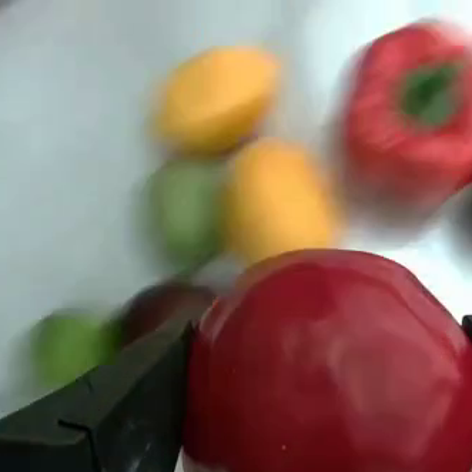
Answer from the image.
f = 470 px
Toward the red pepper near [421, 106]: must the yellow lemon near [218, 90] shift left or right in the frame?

right

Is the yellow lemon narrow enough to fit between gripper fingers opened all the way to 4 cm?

nope

